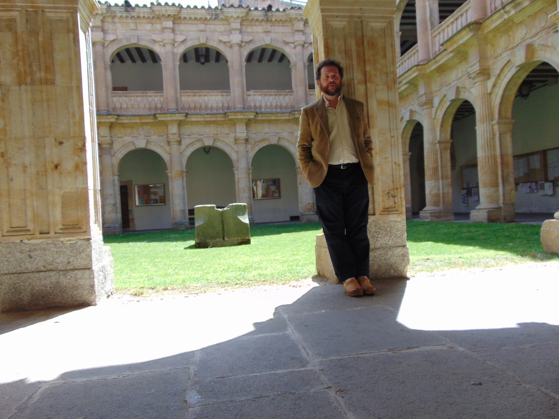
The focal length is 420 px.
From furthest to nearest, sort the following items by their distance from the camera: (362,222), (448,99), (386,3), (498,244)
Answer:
(448,99), (498,244), (386,3), (362,222)

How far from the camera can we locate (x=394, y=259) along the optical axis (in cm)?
369

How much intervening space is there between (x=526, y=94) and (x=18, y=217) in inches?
568

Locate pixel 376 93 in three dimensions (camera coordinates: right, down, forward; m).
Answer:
(0.87, -1.04, 3.74)

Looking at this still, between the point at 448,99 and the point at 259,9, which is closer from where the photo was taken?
the point at 448,99

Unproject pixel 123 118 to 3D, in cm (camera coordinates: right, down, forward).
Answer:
(-627, -363, 1667)

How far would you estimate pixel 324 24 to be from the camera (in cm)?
369

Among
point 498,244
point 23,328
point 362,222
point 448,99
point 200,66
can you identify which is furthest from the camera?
point 200,66

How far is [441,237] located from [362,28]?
529 centimetres

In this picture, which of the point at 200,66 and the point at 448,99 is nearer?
the point at 448,99

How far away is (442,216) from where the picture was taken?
13.5m

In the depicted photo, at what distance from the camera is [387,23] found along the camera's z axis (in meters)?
3.80

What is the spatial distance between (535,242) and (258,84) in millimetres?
16710

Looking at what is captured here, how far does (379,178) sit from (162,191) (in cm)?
1787

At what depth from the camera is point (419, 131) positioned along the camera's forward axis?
2042cm

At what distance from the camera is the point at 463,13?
38.1 ft

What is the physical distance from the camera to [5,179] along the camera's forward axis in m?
3.25

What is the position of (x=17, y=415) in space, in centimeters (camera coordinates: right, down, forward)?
(-93, 73, 147)

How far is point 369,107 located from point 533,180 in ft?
43.7

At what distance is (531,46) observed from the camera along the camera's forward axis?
9.34 meters

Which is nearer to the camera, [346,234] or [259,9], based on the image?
[346,234]

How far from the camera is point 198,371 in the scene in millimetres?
1777

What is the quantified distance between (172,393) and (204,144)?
1661cm
